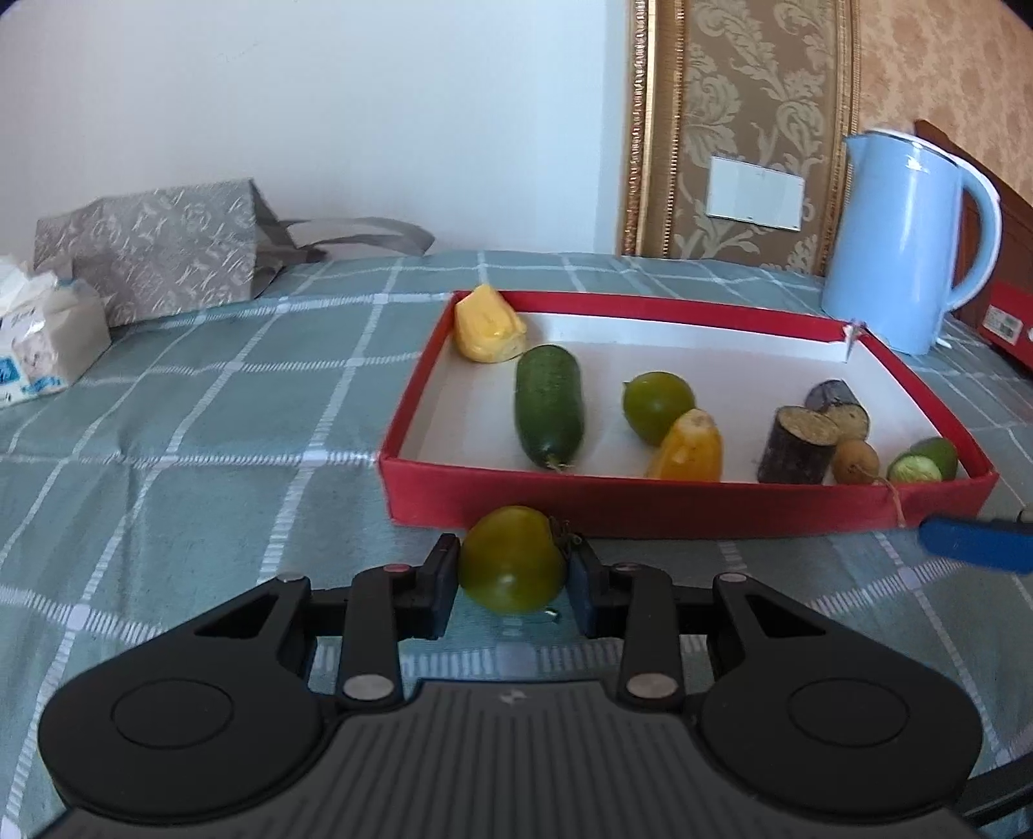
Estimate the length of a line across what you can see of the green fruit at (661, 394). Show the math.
Real size ~ 3.3 cm
Endpoints: (631, 426), (678, 377)
Size in the image = sqrt((678 - 631)**2 + (426 - 377)**2) = 68 px
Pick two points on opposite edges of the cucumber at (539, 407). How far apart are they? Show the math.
Real size ~ 3.0 cm
Endpoints: (514, 407), (583, 407)
Size in the image = 583 - 514 = 69 px
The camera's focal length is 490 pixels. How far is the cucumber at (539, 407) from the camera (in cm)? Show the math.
Distance = focal length * real size / size in the image = 490 * 3.0 / 69 = 21.3 cm
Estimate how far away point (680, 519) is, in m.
0.17
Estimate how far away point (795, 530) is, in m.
0.18
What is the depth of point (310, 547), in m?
0.17
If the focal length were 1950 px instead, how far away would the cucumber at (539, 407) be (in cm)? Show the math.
Distance = focal length * real size / size in the image = 1950 * 3.0 / 69 = 84.8 cm
